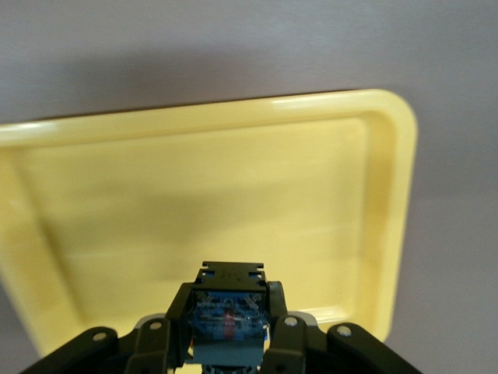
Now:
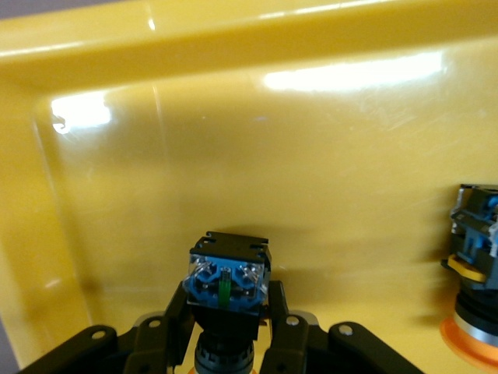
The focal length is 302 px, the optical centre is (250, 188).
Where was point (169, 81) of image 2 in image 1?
[107, 144]
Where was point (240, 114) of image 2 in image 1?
[151, 163]
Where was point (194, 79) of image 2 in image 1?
[123, 144]
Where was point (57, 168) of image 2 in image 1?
[39, 193]
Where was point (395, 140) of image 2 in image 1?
[241, 176]
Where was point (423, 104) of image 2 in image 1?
[253, 157]
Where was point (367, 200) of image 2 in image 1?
[229, 207]
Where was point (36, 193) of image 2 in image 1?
[27, 209]
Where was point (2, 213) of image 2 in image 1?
[9, 224]
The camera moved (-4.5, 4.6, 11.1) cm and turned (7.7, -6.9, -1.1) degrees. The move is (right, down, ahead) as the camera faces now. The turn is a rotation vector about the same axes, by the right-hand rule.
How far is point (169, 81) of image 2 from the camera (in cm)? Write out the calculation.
Match in image 1: (107, 144)
Lens distortion: small
With the camera's turn undone = (107, 144) rotated by (-7.7, 6.9, 1.1) degrees = (151, 184)
Parallax in y = 184 - 81 = 103 px
Pixels from centre = 184 - 188 = -4 px
Depth = (focal length * move down - pixels from centre * move ahead) / parallax = (302 * 4.6 - (-4) * 11.1) / 103 = (1389.2 - (-44.4)) / 103 = 1433.6 / 103 = 13.9 cm
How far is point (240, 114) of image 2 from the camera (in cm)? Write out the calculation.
Match in image 1: (151, 163)
Lens distortion: small
With the camera's turn undone = (151, 163) rotated by (-7.7, 6.9, 1.1) degrees = (190, 202)
Parallax in y = 202 - 114 = 88 px
Pixels from centre = 202 - 188 = 14 px
Depth = (focal length * move down - pixels from centre * move ahead) / parallax = (302 * 4.6 - 14 * 11.1) / 88 = (1389.2 - 155.4) / 88 = 1233.8 / 88 = 14.0 cm
